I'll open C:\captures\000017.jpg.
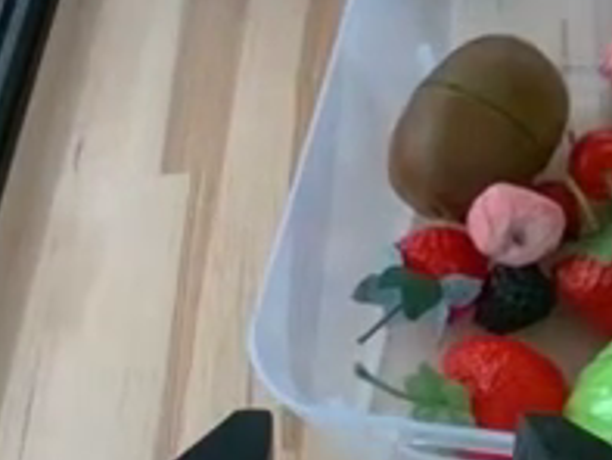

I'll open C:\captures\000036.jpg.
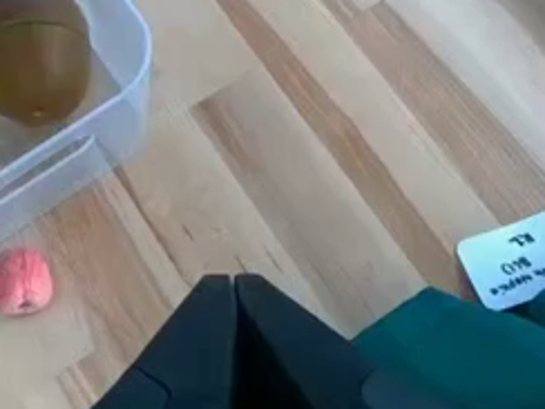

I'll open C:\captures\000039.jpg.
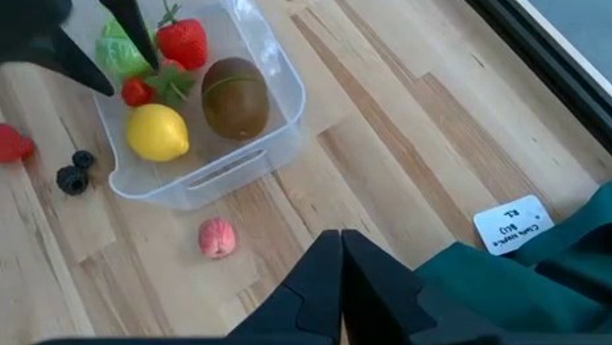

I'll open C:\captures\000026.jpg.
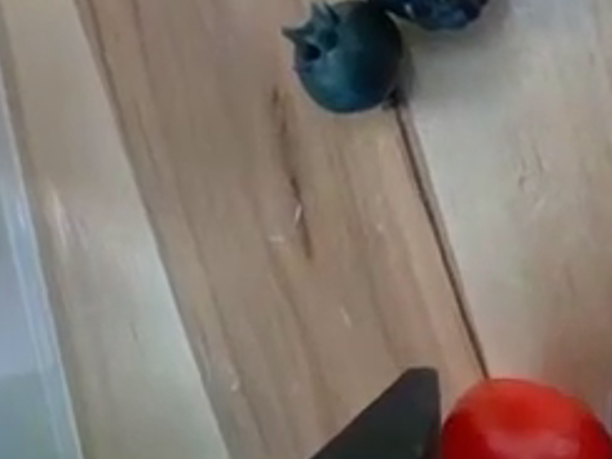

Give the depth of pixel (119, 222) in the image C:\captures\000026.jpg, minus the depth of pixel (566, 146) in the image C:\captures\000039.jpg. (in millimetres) -222mm.
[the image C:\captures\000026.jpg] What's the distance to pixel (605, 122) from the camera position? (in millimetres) 104mm.
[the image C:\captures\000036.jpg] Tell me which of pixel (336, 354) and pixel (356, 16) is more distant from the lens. Pixel (356, 16).
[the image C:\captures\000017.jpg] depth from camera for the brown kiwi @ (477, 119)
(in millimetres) 314mm.
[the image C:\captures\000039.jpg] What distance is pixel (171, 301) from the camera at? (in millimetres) 325mm.
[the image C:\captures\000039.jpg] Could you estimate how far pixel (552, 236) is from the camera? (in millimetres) 303mm.
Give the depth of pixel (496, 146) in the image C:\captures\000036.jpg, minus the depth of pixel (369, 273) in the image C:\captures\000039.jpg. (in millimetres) 288mm.
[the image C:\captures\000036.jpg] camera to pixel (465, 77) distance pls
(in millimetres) 377mm.
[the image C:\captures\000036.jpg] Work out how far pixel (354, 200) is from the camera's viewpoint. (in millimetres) 354mm.
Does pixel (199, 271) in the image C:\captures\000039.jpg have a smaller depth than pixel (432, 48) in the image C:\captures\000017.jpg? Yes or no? Yes.
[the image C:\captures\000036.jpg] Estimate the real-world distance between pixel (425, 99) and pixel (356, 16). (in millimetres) 56mm.
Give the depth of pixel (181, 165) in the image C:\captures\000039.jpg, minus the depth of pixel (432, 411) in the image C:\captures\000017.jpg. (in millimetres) 70mm.
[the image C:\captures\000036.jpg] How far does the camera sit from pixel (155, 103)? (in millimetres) 360mm.
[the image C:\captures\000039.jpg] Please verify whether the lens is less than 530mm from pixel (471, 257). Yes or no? Yes.
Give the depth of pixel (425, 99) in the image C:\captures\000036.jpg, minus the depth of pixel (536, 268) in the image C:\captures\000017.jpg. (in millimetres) 60mm.
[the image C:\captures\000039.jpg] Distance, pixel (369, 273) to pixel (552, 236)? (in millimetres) 276mm.
